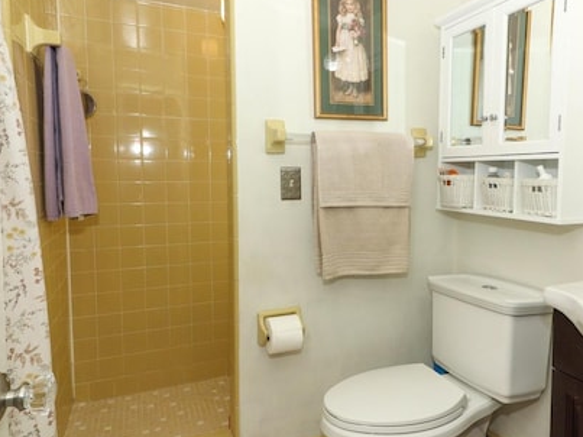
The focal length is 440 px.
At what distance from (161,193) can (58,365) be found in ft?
2.91

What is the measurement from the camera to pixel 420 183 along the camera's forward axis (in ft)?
6.08

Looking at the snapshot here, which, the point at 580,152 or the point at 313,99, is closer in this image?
the point at 580,152

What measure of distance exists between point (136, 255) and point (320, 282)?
3.66ft

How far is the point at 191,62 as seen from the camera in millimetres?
2408

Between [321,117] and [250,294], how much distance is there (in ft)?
2.38

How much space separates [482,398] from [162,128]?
6.36 feet

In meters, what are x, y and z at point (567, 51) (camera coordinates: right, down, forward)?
(0.81, -0.49, 1.18)

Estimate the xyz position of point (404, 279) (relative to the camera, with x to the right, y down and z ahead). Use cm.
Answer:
(49, 26, 189)

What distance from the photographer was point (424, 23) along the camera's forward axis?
1776 millimetres

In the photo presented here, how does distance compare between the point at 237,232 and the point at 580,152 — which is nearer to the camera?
the point at 580,152

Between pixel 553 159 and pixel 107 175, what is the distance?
203cm

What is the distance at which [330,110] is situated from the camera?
5.59ft

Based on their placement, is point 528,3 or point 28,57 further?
point 28,57

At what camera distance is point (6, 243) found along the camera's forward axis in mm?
1089

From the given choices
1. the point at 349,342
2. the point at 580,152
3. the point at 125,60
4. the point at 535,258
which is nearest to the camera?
the point at 580,152

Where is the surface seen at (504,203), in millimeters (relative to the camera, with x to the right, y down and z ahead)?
(738, -52, 1452)

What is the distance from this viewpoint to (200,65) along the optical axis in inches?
95.4

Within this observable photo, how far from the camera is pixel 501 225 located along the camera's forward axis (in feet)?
5.46

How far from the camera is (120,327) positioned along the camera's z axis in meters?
2.47

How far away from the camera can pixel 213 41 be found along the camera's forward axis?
2433 mm

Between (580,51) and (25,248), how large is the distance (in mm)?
1552

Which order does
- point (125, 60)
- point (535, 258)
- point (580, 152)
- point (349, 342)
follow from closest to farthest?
point (580, 152), point (535, 258), point (349, 342), point (125, 60)
